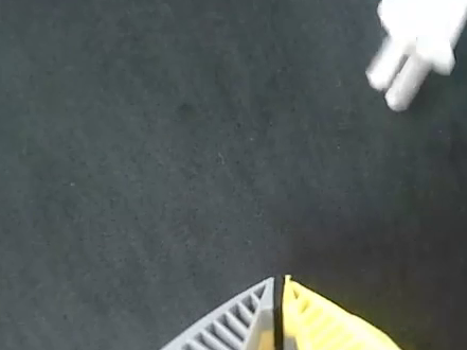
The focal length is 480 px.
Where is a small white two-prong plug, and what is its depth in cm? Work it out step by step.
Location: (420, 33)
Edge pixels: (380, 22), (454, 45)
Span in pixels = √((454 - 380)² + (45 - 22)²) = 77 px
Actual span ≈ 2.0 cm
Depth = focal length × actual span / span in pixels = 480 × 2.0 / 77 = 12.5 cm
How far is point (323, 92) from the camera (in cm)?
13.7
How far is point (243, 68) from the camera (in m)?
0.14
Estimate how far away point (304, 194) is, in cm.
13.5
